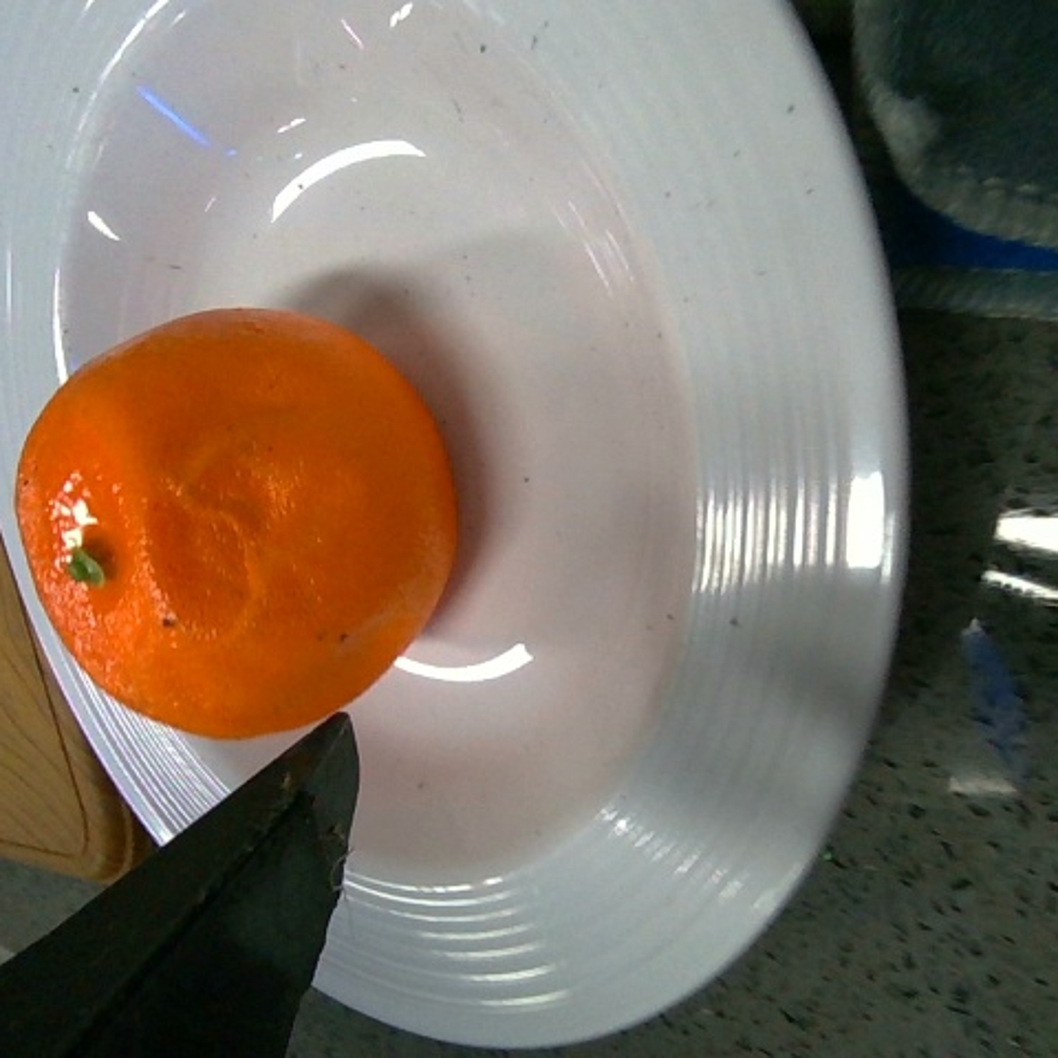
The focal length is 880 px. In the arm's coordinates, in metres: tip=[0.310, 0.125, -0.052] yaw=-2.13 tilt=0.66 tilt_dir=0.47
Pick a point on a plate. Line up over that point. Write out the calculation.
Plate: at (565, 836)
Spot straight below the gripper: (766, 687)
Offset right in the picture ≈ -0.036 m
Offset up in the picture ≈ -0.037 m
Picture right, in the arm's axes = (cos(yaw), sin(yaw)) = (cos(-2.13), sin(-2.13)) = (-0.531, -0.848)
Picture up, in the arm's axes = (-sin(yaw), cos(yaw)) = (0.848, -0.531)
Move = offset right × picture right + offset up × picture up = -0.036 × (-0.531, -0.848) + (-0.037) × (0.848, -0.531) = (-0.012, 0.050) m
Target = tip + move = (0.310, 0.125) + (-0.012, 0.050) = (0.298, 0.175) m
Length of the move = √((-0.012)² + 0.050²) = 0.051 m
Lined up to begin with (within 0.02 m)? 0.051 ≥ 0.02, so no
